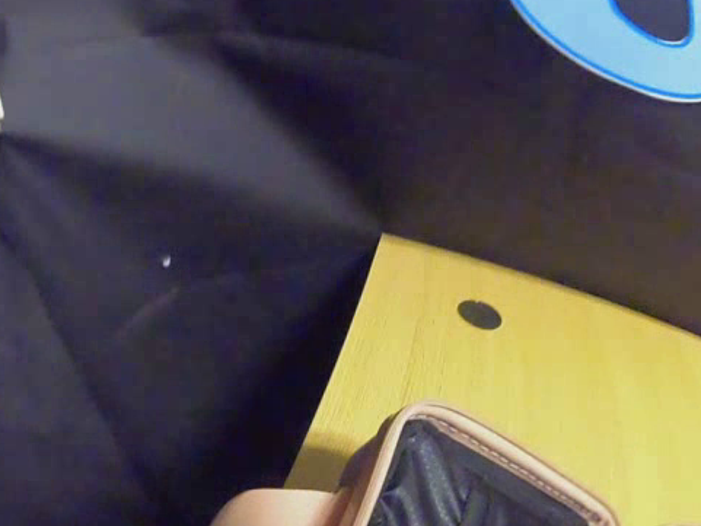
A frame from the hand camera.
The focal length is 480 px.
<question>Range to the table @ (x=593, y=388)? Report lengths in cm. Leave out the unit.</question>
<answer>48.2</answer>
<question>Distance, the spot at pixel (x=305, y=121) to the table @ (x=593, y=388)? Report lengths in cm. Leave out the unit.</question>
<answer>47.1</answer>
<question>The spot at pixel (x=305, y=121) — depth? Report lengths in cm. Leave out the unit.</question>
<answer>50.7</answer>
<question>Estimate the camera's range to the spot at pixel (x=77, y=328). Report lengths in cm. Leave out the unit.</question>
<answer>40.9</answer>
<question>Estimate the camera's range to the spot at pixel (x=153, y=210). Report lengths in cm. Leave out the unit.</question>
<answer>45.0</answer>
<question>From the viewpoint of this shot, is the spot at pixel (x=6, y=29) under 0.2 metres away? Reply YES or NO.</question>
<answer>NO.</answer>
